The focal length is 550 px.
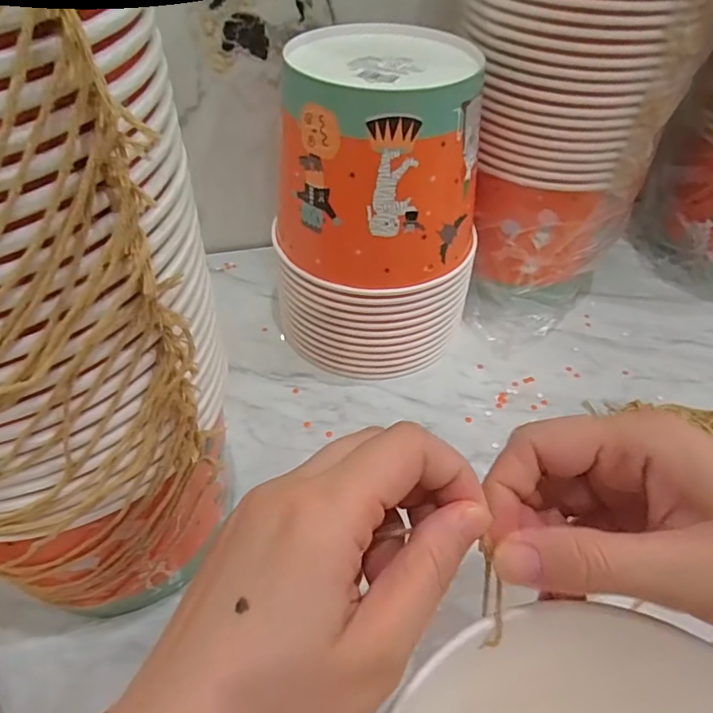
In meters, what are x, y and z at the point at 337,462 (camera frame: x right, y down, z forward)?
(-0.006, 0.033, 0.173)

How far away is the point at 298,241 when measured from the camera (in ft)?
1.335

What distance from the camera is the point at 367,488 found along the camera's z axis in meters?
0.165

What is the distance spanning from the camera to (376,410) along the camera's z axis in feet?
1.423

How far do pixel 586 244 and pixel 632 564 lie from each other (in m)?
0.347

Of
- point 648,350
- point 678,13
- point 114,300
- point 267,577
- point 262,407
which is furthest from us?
point 648,350

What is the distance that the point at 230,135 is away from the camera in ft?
1.652

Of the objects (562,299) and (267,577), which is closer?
(267,577)

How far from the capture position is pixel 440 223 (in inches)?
14.93

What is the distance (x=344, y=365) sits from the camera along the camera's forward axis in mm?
458

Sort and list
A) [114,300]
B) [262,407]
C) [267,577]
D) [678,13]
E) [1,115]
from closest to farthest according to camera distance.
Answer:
[1,115], [267,577], [114,300], [678,13], [262,407]

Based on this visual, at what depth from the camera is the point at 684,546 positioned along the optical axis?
6.84 inches

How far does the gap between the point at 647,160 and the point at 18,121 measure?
42.5cm

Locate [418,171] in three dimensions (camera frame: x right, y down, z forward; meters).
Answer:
(0.039, -0.117, 0.348)

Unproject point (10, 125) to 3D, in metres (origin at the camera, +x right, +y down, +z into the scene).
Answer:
(-0.080, -0.053, 0.127)

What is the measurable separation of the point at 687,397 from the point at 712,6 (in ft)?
0.911

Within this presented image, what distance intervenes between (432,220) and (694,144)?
0.304 meters

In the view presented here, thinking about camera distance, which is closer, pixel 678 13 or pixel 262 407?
pixel 678 13

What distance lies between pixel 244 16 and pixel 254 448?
1.123ft

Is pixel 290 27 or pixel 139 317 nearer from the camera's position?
pixel 139 317

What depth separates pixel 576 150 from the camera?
1.342 ft

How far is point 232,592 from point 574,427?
0.130 meters

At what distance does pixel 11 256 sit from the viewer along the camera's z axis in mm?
144
